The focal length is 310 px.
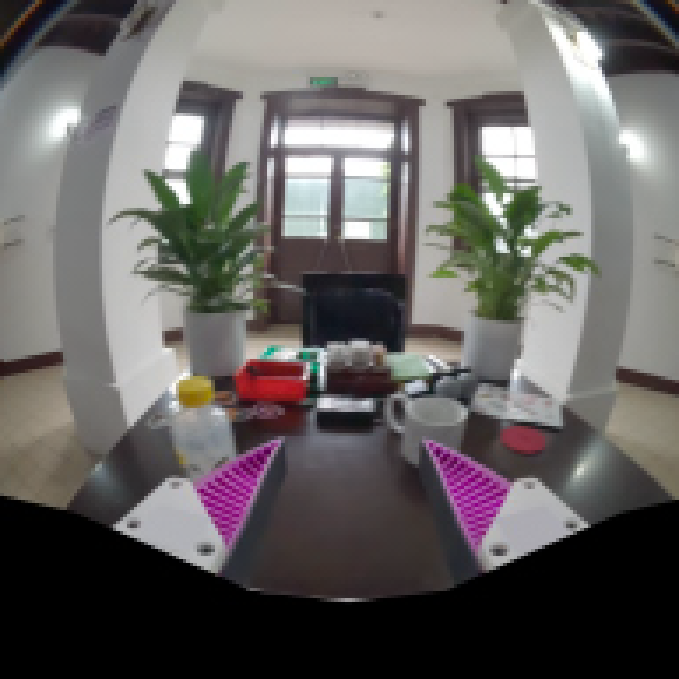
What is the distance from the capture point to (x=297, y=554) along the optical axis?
26.9 centimetres

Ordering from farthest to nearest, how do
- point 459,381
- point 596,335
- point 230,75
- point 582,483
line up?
1. point 230,75
2. point 596,335
3. point 459,381
4. point 582,483

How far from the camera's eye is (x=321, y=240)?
13.014 feet

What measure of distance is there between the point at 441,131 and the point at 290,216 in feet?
7.881

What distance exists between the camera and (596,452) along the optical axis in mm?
373

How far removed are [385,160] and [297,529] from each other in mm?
4346

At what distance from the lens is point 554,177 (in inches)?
40.75

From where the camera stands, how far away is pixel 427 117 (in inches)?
126.08

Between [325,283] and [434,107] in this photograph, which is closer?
[325,283]

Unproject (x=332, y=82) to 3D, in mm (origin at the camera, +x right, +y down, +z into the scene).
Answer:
(-124, -3279, 2912)

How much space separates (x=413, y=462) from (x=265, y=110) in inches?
161.90

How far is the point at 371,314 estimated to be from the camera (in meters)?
1.061

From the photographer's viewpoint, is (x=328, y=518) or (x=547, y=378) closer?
(x=328, y=518)

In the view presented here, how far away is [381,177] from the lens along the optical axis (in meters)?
3.756

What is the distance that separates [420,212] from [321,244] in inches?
54.03

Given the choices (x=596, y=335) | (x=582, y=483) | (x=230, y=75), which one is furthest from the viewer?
(x=230, y=75)

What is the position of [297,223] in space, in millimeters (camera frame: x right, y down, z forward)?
(-570, -1536, 3868)

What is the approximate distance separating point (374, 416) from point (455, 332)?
3.924 m

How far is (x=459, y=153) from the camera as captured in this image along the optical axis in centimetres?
330.7

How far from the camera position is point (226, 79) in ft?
8.915

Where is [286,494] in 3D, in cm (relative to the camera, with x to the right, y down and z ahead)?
(-7.0, 20.2, 36.1)

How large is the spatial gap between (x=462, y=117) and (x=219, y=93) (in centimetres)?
325.5

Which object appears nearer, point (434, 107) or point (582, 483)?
point (582, 483)
